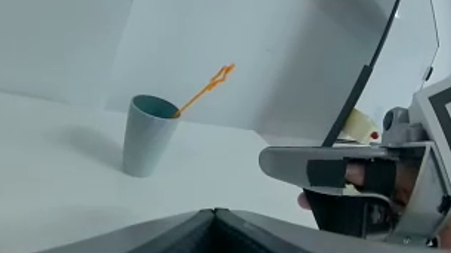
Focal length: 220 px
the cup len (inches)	5
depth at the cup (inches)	12
